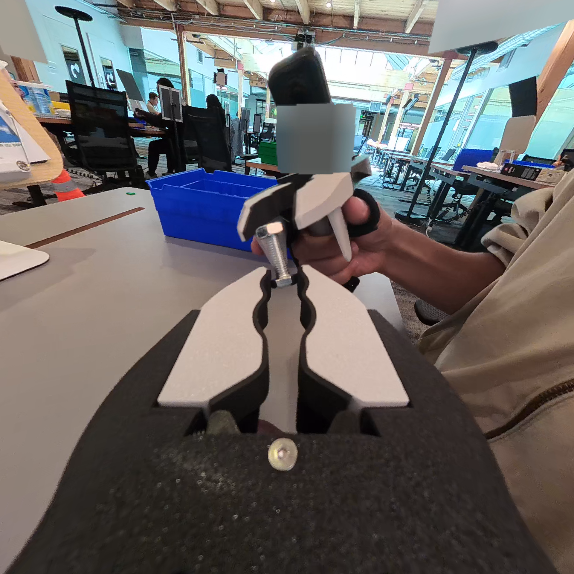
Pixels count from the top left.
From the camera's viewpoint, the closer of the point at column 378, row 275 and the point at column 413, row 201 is the point at column 378, row 275.
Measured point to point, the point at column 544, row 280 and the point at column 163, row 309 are 0.40 m apart.
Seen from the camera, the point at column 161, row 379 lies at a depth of 0.07 m.
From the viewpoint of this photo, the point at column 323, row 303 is 0.10 m away.
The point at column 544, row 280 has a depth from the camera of 0.23 m.
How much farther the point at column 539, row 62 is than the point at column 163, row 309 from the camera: 3.35 m.
